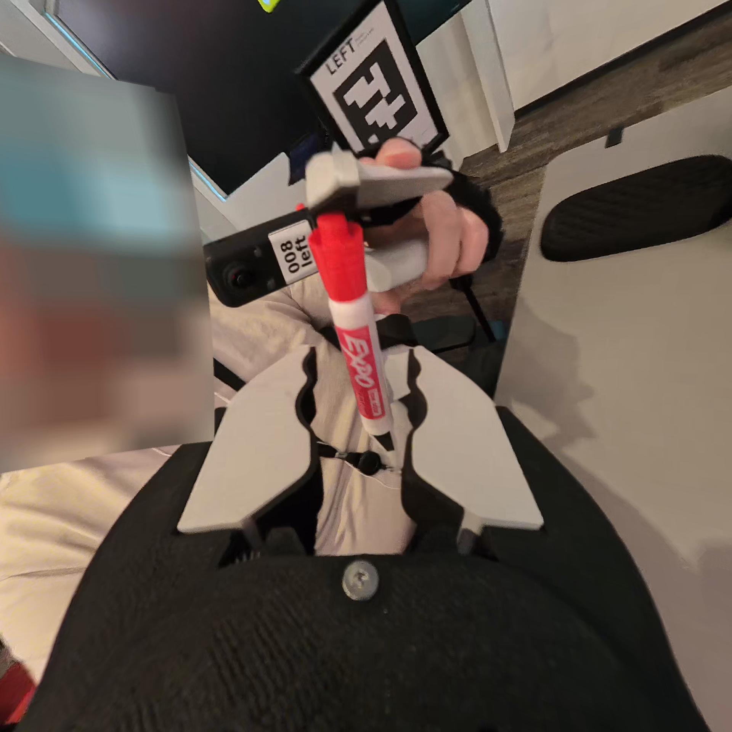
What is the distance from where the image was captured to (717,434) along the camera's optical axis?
23.8 cm

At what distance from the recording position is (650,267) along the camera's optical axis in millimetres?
339

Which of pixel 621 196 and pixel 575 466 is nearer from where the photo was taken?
pixel 575 466

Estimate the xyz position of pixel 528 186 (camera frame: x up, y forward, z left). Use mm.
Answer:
(1022, 1750, -924)

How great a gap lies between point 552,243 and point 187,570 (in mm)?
504

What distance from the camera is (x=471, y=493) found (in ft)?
0.223

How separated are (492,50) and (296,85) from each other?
151.0 cm

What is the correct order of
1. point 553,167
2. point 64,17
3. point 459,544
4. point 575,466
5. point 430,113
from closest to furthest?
1. point 459,544
2. point 575,466
3. point 553,167
4. point 430,113
5. point 64,17

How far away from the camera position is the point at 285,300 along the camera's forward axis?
1.436 ft

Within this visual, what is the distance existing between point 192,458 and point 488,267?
1.717m

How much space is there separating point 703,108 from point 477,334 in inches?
35.03

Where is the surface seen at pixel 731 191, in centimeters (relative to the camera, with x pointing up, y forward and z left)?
(18.0, 31.6, -37.6)

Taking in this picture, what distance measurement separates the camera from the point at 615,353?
1.024ft

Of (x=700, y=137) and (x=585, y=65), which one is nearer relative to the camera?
(x=700, y=137)

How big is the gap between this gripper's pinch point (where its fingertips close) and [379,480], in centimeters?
30.1

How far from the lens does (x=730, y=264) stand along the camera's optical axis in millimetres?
297

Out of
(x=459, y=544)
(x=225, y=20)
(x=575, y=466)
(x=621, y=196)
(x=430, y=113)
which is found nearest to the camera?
(x=459, y=544)

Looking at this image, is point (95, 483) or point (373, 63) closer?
point (95, 483)

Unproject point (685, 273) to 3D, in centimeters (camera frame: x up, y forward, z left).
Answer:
(9.5, 31.5, -32.8)

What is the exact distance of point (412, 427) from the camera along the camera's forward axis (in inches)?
3.38

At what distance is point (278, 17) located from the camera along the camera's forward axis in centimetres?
111.0

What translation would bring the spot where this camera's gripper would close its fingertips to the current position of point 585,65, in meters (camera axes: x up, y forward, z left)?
(1.876, 1.776, -1.374)

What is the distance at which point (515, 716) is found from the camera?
3.8 cm

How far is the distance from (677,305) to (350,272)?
372 mm

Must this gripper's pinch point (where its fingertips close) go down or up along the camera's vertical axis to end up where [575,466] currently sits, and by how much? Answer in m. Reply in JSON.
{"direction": "down", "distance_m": 0.099}

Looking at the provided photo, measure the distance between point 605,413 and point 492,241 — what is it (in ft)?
0.700

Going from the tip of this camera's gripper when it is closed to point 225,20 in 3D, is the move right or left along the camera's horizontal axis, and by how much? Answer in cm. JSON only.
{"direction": "left", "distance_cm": 53.7}
